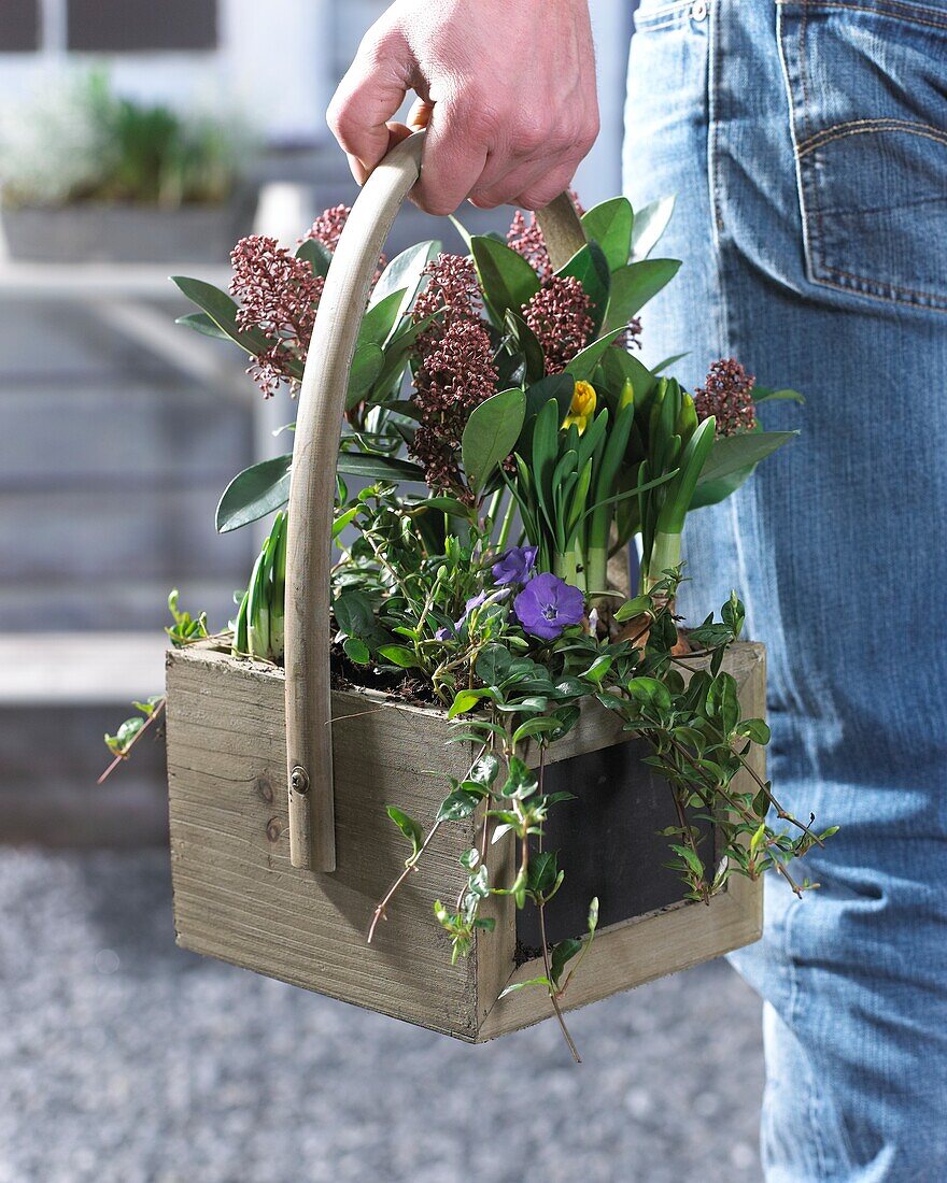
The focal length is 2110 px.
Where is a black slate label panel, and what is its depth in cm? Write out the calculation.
Pixel: (608, 843)
Endpoints: (576, 936), (641, 742)
Apparent span = sqrt((641 - 576)**2 + (936 - 742)**2) = 205 px
Actual span ~ 9.3 cm
Depth = focal length * actual span / apparent span = 2110 * 9.3 / 205 = 95.7 cm
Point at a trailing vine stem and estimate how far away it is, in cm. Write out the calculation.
Pixel: (400, 882)
Endpoints: (367, 942), (438, 821)
Apparent span = sqrt((438 - 367)**2 + (942 - 821)**2) = 140 px
Actual span ~ 6.0 cm
Depth = focal length * actual span / apparent span = 2110 * 6.0 / 140 = 90.4 cm
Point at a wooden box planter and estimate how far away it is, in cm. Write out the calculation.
Pixel: (373, 754)
Endpoints: (366, 186), (486, 1038)
Apparent span = sqrt((486 - 366)**2 + (1038 - 186)**2) = 860 px
Actual span ~ 38.7 cm
Depth = focal length * actual span / apparent span = 2110 * 38.7 / 860 = 95.0 cm
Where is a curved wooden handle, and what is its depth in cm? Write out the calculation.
Pixel: (320, 486)
Endpoints: (291, 859), (409, 138)
Apparent span = sqrt((409 - 291)**2 + (859 - 138)**2) = 731 px
Actual span ~ 30.5 cm
Depth = focal length * actual span / apparent span = 2110 * 30.5 / 731 = 88.0 cm
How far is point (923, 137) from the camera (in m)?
1.099
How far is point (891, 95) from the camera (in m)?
1.094
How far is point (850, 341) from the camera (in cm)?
111.7
